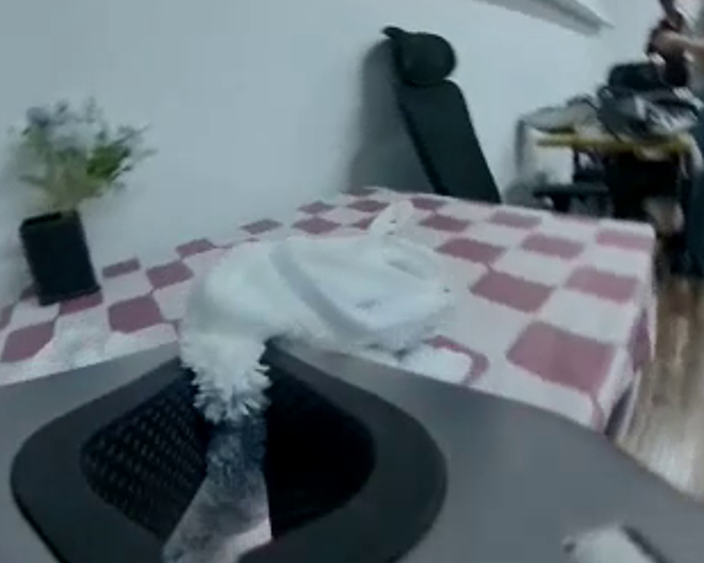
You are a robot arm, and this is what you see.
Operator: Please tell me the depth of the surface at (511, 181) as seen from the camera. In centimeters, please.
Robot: The surface at (511, 181) has a depth from the camera of 165.6 cm.
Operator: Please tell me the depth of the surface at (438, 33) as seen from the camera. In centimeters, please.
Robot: The surface at (438, 33) has a depth from the camera of 103.1 cm.
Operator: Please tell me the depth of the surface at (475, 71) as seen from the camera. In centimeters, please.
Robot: The surface at (475, 71) has a depth from the camera of 123.9 cm.
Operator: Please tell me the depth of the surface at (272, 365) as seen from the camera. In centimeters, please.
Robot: The surface at (272, 365) has a depth from the camera of 10.4 cm.
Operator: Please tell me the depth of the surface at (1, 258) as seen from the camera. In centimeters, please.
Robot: The surface at (1, 258) has a depth from the camera of 40.3 cm.
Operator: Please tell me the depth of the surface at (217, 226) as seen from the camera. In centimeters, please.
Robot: The surface at (217, 226) has a depth from the camera of 66.2 cm.
